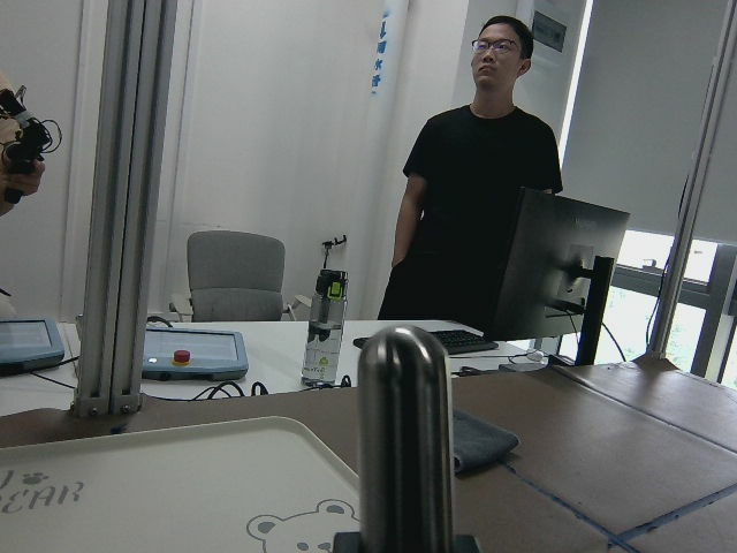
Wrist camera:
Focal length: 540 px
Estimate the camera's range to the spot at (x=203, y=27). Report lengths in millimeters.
2379 mm
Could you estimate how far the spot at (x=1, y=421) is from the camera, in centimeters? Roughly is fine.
55 cm
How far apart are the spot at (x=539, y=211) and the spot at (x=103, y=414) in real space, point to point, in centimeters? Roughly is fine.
87 cm
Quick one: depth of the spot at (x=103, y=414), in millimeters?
597 mm
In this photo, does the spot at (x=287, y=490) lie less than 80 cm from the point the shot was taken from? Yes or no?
yes
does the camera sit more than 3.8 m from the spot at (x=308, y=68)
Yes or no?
no
